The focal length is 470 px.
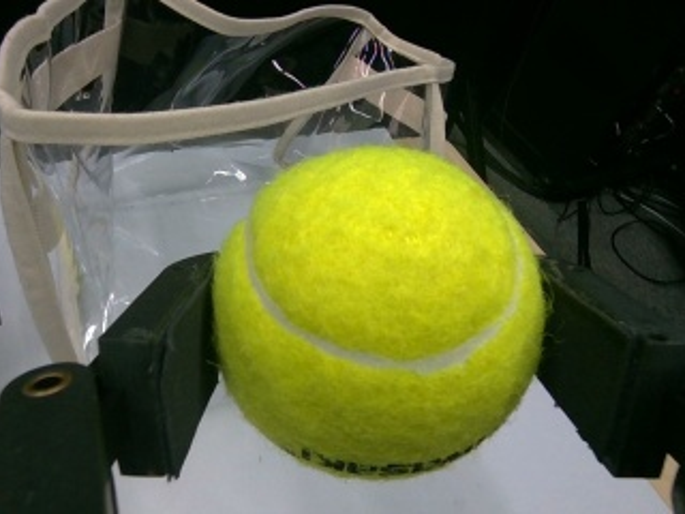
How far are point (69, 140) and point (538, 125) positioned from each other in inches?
62.55

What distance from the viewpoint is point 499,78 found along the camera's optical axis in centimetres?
141.8

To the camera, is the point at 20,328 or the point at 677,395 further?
the point at 20,328

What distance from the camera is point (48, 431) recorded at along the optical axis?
0.174 ft

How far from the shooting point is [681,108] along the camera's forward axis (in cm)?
155.4

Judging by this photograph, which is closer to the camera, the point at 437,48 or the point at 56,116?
the point at 56,116

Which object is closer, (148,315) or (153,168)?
(148,315)

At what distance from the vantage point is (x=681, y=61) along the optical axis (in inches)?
58.36

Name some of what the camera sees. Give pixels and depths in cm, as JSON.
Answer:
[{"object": "held tennis ball", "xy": [382, 311], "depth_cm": 5.6}]

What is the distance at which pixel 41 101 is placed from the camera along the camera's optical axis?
22.4 cm

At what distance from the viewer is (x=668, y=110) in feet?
5.13

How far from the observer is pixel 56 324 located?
0.19 meters

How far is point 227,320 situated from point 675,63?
1881mm

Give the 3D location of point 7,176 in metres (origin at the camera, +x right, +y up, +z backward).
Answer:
(-0.109, 0.026, -0.147)

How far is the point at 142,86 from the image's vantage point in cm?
32.1

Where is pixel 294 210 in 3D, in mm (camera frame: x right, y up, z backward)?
(-7, 6, -64)

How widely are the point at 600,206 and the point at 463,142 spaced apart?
0.54 m

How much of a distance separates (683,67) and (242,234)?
1.88 m
